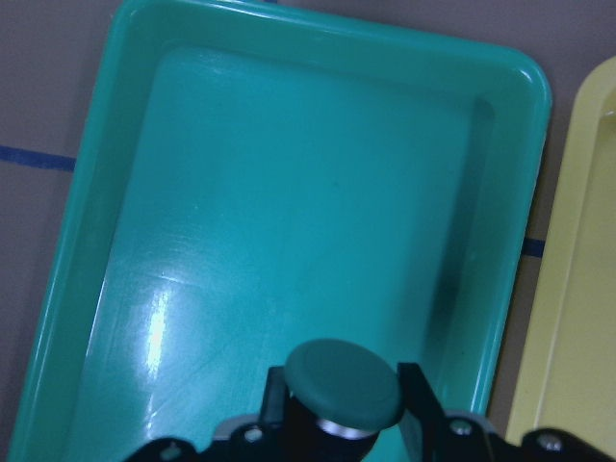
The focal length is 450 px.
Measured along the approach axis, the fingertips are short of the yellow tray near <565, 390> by 8.8 cm.
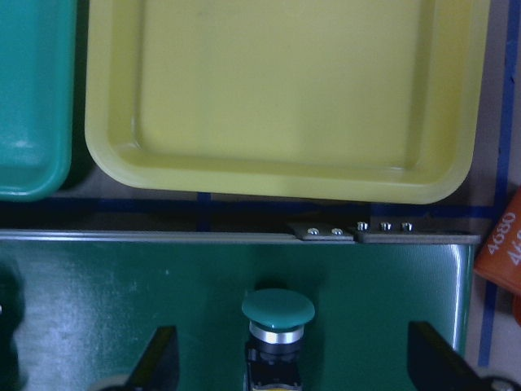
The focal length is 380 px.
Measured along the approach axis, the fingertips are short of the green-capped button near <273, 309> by 4.9 cm.
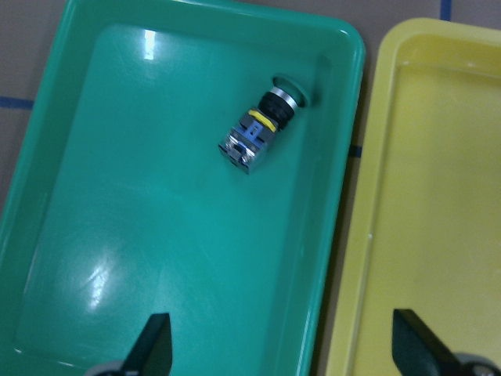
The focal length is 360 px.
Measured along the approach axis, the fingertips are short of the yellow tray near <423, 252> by 13.2 cm.
